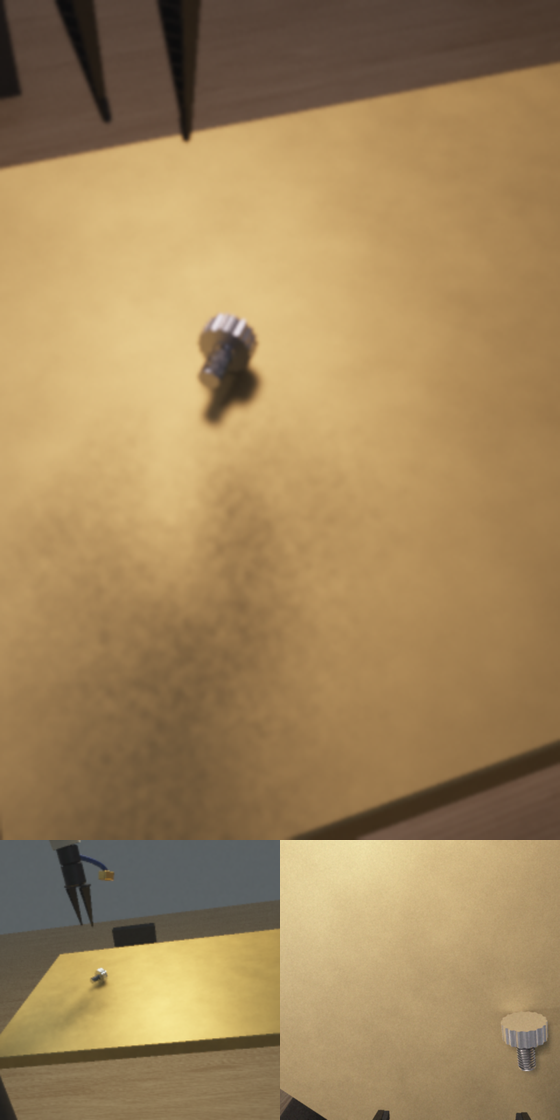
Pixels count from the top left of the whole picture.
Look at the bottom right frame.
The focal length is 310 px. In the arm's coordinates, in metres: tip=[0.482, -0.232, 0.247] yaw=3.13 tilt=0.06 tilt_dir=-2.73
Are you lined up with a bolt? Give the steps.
Bolt: pixel (524, 1036)
Where the gripper would land: (445, 993)
Error right in the image ≈ 0.062 m
Error up in the image ≈ -0.021 m
Image right, in the arm's axes = (cos(yaw), sin(yaw)) = (cos(3.13), sin(3.13)) = (-1.000, 0.012)
Image up, in the arm's axes = (-sin(yaw), cos(yaw)) = (-0.012, -1.000)
Move = error right · image right + error up · image up = 0.062 · (-1.000, 0.012) + (-0.021) · (-0.012, -1.000) = (-0.062, 0.022) m
Target = tip + move = (0.482, -0.232) + (-0.062, 0.022) = (0.420, -0.210) m
Distance to move = √((-0.062)² + 0.022²) = 0.066 m
Lined up (within 0.02 m)? 0.066 ≥ 0.02, so no
